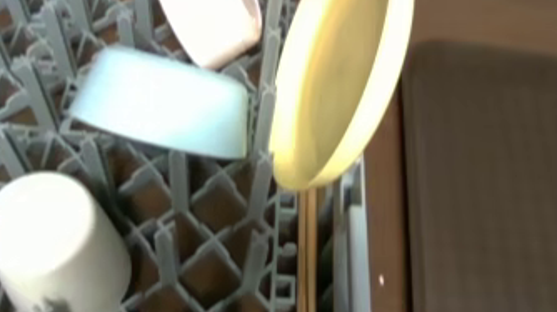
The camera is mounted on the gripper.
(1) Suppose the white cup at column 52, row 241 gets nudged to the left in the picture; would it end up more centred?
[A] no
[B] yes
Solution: A
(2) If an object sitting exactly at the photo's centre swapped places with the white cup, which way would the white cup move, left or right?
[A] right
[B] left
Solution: A
